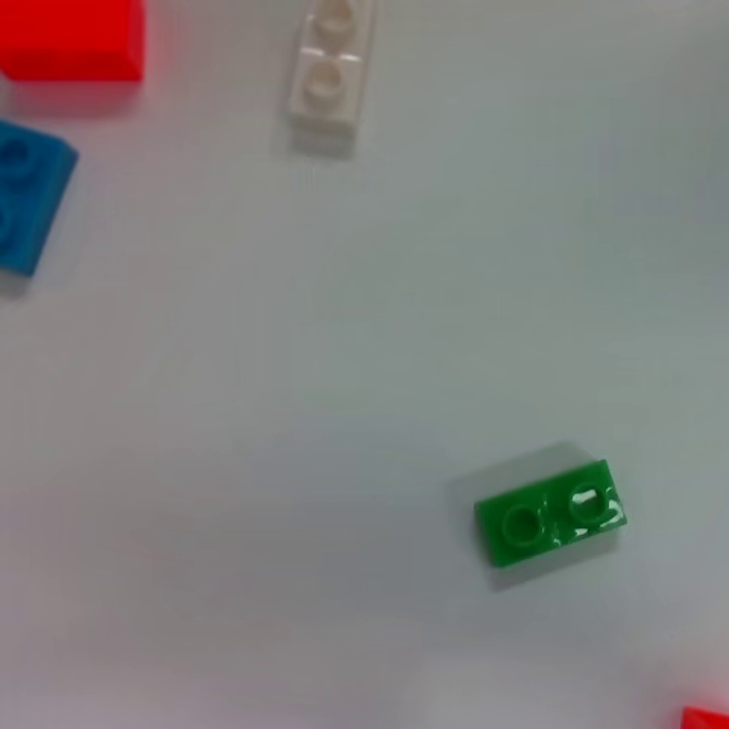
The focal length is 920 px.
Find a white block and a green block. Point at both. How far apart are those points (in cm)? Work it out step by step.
White block: at (330, 64), depth ≈ 22.0 cm
Green block: at (549, 518), depth ≈ 21.0 cm
Offset in the image plane ≈ 11.8 cm
Depth offset = 22.0 − 21.0 = 1.0 cm
Straight-line distance = √(offset in the image plane² + depth offset²) = √(11.8² + 1.0²) = 11.8 cm
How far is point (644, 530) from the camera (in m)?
0.219
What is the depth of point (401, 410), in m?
0.219
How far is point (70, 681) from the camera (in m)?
0.206
